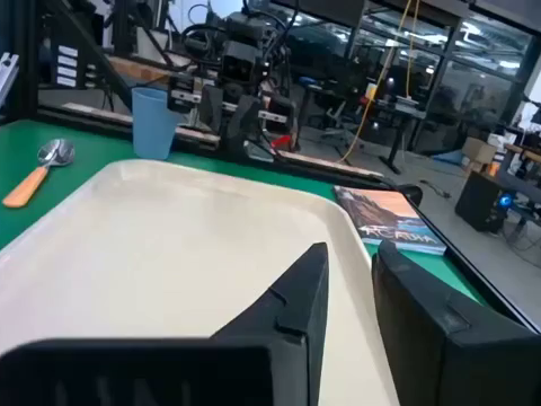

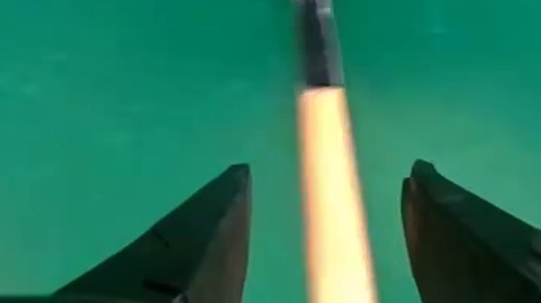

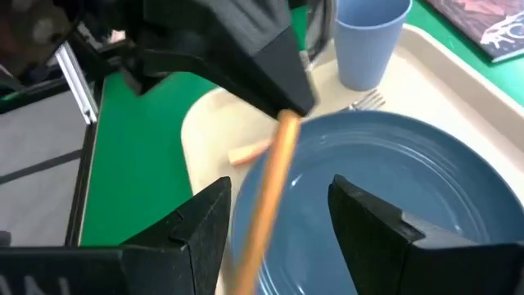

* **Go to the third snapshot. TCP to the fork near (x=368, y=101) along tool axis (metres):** 0.242
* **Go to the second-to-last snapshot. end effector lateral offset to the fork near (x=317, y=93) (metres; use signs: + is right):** -0.003
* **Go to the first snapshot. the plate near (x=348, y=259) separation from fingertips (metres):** 0.359
